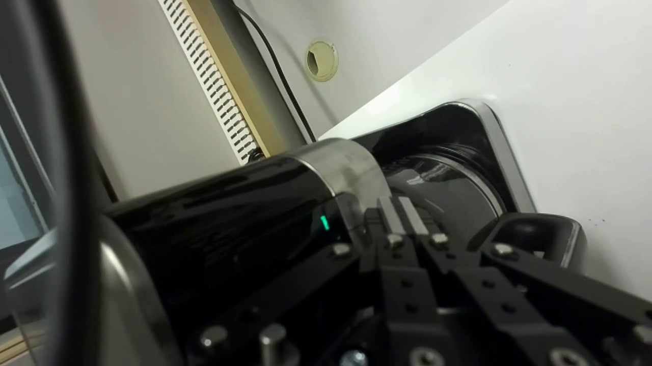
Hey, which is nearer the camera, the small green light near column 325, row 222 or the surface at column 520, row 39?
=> The small green light near column 325, row 222.
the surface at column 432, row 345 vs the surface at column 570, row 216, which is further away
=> The surface at column 570, row 216.
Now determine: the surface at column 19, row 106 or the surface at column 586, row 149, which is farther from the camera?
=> The surface at column 19, row 106.
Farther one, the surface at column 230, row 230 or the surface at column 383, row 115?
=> The surface at column 383, row 115.
